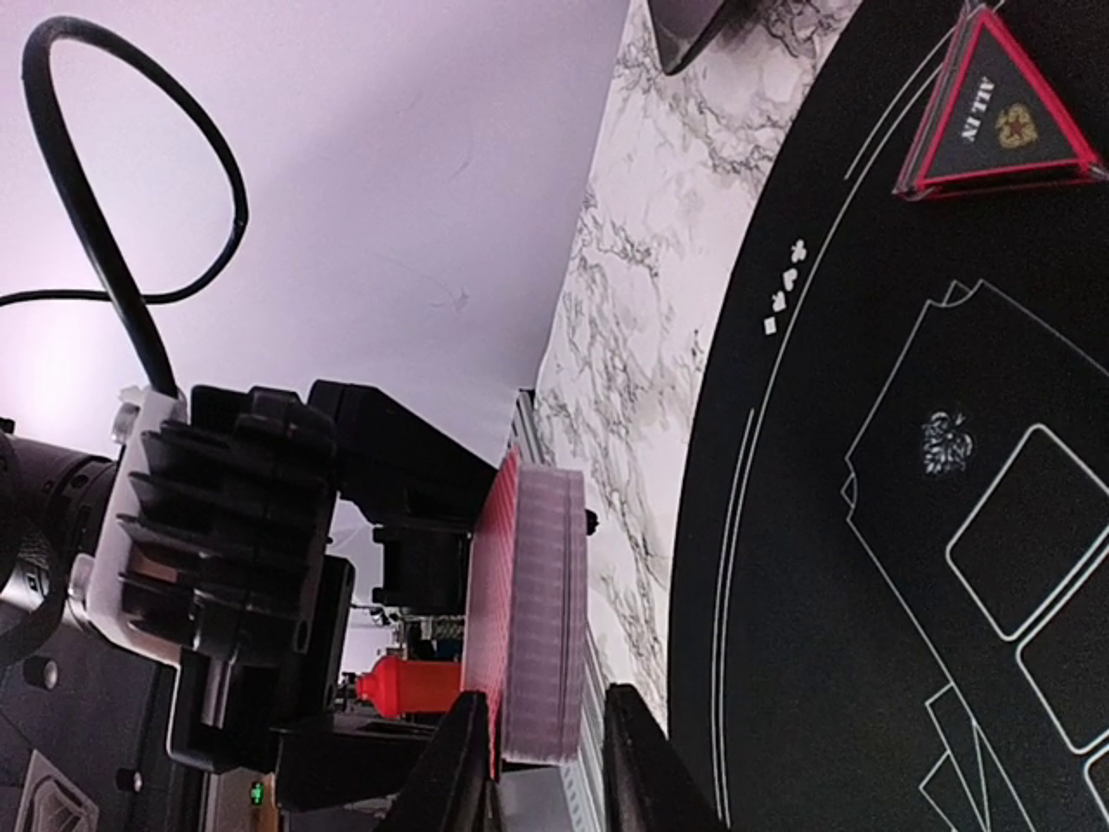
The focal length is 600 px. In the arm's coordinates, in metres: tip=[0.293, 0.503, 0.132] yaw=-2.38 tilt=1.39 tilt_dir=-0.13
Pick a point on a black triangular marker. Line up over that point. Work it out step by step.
Black triangular marker: at (998, 129)
Where the gripper would land: (960, 650)
Offset right in the image ~ 0.066 m
Offset up in the image ~ 0.121 m
Image right, in the arm's axes = (cos(yaw), sin(yaw)) = (cos(-2.38), sin(-2.38)) = (-0.724, -0.690)
Image up, in the arm's axes = (-sin(yaw), cos(yaw)) = (0.690, -0.724)
Move = offset right * image right + offset up * image up = 0.066 * (-0.724, -0.690) + 0.121 * (0.690, -0.724) = (0.036, -0.133) m
New position = tip + move = (0.293, 0.503) + (0.036, -0.133) = (0.329, 0.370) m
Distance to move = sqrt(0.036**2 + (-0.133)**2) = 0.138 m
Lined up already (within 0.02 m)? 0.138 >= 0.02, so no
